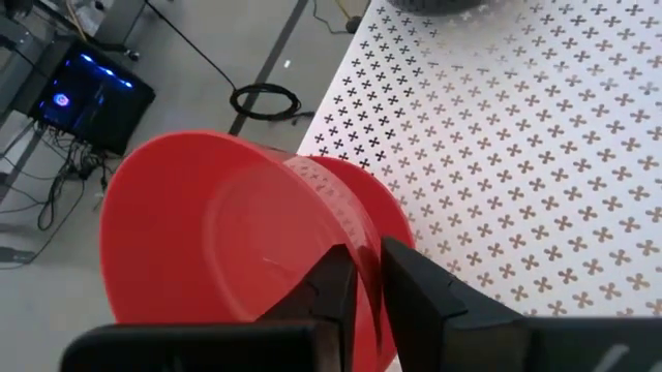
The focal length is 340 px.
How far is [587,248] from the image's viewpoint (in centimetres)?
15.5

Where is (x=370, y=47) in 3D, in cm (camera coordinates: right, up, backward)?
(2.7, 10.4, -24.3)

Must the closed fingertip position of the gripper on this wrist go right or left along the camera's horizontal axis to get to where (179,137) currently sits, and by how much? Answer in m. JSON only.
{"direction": "left", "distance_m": 0.066}

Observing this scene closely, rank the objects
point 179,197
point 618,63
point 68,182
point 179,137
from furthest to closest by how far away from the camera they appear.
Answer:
point 68,182, point 618,63, point 179,197, point 179,137

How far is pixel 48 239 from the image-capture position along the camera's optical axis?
200.6 centimetres

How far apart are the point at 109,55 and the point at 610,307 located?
2.641 metres

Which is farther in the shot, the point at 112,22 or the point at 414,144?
the point at 112,22

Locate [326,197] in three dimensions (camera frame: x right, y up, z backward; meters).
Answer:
(-0.002, -0.002, -0.099)

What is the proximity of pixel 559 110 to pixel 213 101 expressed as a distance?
1801mm

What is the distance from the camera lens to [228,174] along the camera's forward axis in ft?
0.461

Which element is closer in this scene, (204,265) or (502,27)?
(204,265)

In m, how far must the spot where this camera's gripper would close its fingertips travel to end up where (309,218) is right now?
0.033

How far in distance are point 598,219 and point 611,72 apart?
0.269ft

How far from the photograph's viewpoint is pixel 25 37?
171.9 cm

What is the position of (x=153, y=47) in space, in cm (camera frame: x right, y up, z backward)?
(-118.5, 94.0, -218.3)

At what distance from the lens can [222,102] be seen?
1728mm

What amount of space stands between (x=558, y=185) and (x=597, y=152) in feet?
0.083

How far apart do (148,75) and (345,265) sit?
2440 millimetres

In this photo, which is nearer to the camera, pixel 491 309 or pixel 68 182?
pixel 491 309

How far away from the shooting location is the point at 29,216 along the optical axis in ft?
7.063

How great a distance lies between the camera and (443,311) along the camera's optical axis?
61mm

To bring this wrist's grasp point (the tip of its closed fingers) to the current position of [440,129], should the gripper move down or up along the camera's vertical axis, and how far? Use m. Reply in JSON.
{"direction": "up", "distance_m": 0.056}

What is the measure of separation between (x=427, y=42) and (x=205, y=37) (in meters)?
2.102

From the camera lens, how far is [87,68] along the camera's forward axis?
5.525ft

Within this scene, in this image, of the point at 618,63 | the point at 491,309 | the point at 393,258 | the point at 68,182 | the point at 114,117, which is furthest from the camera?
the point at 68,182

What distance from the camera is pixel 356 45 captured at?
0.811 ft

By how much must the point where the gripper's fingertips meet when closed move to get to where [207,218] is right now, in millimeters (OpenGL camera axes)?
(-67, 6, -42)
